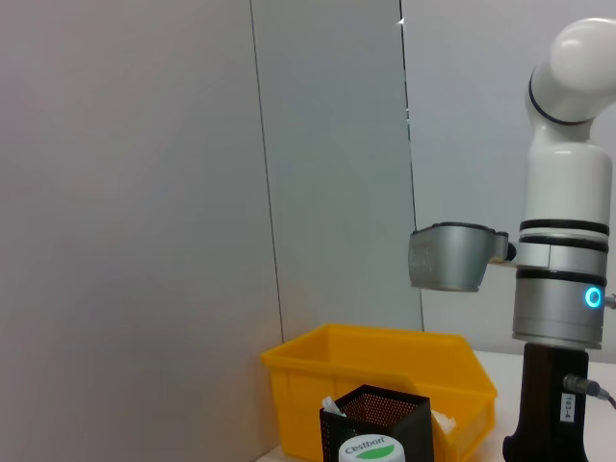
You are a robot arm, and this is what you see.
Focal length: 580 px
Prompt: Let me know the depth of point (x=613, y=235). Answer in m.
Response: 0.880

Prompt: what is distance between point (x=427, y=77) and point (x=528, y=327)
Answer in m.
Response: 0.648

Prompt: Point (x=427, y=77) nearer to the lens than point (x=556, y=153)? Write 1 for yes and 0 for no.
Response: 0

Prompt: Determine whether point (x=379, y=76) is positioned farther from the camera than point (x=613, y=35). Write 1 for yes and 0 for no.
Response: 1

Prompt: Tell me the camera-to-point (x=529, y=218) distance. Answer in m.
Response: 0.444

